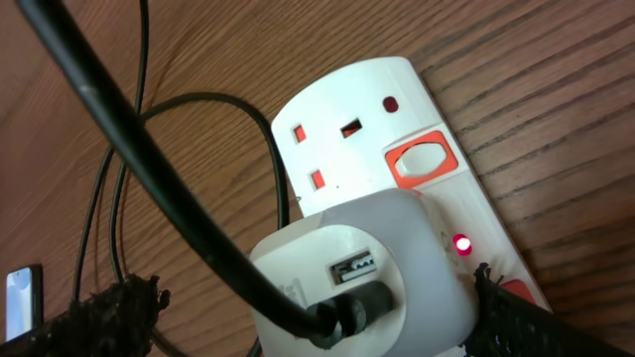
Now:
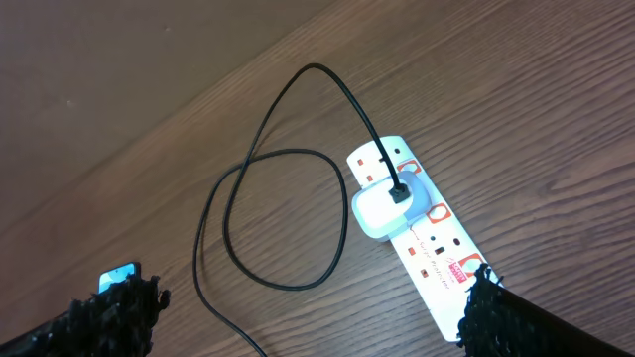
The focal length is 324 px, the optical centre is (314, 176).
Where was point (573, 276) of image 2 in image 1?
out of view
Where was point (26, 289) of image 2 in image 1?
out of view
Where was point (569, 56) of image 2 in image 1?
out of view
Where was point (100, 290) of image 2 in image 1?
[8, 295]
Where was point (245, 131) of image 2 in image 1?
[140, 57]
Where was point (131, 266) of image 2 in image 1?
[28, 270]
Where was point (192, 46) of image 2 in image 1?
out of view
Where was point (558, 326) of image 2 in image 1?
on the gripper
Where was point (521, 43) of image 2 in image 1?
out of view
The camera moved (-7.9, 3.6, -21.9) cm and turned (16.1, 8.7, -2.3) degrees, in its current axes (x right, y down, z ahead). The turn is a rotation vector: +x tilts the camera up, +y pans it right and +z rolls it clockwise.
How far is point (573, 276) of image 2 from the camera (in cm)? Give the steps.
In image 1: out of view, so can't triangulate
Depth by eye ~ 27.2 cm
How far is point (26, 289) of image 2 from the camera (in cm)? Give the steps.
In image 1: out of view, so can't triangulate
Depth by eye ~ 55.3 cm
